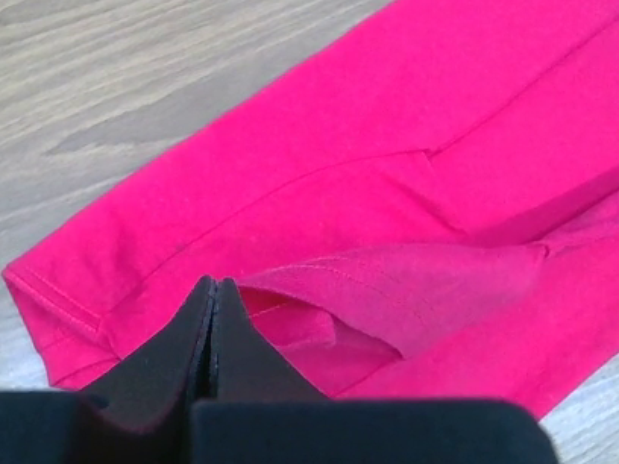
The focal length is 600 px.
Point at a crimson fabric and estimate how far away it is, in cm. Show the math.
Position in the image: (465, 202)
Edge pixels: (338, 42), (570, 388)
Size in the image = sqrt((570 - 338)^2 + (388 - 42)^2) = 417 px
Real size: about 24.1 cm
Depth = focal length * real size / size in the image = 600 * 24.1 / 417 = 34.7 cm
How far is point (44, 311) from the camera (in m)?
0.329
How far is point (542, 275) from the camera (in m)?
0.339
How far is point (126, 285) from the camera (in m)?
0.329
